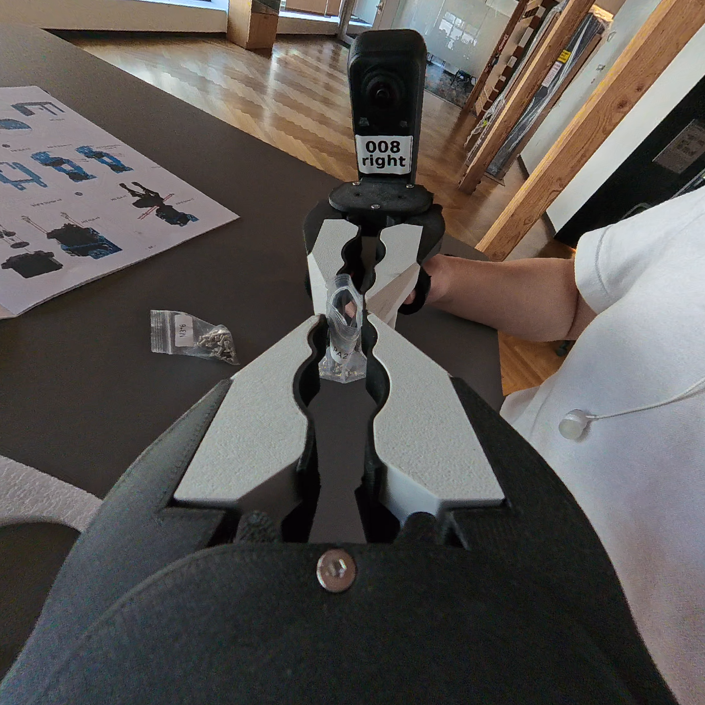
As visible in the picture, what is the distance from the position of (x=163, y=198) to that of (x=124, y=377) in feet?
0.692

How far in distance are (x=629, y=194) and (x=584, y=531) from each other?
528.5 cm

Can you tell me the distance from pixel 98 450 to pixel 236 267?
18.0 cm

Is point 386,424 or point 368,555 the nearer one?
point 368,555

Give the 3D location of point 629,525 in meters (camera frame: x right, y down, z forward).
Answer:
(0.153, 0.096, 0.185)

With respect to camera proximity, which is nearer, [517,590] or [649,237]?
[517,590]

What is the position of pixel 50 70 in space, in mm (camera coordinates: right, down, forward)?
(-376, -351, 385)

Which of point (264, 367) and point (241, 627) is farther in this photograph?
point (264, 367)

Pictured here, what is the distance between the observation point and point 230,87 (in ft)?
11.593

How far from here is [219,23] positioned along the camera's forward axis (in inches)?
174.74

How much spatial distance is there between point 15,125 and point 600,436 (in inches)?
22.44

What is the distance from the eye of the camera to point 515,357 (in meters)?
2.289

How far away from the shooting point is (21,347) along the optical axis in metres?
0.186

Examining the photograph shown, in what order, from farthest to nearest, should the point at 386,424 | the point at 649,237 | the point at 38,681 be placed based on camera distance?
the point at 649,237 → the point at 386,424 → the point at 38,681

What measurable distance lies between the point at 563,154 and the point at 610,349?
2230 mm

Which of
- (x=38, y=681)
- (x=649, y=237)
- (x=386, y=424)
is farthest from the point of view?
(x=649, y=237)

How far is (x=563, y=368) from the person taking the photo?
28.5 centimetres

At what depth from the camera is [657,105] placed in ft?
11.516

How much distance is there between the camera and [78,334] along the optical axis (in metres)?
0.203

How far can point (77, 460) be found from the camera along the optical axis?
164mm

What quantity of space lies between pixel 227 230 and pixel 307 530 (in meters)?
0.280

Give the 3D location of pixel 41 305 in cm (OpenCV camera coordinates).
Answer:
(-20.3, -3.1, 20.5)

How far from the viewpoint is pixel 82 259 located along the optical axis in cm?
23.6
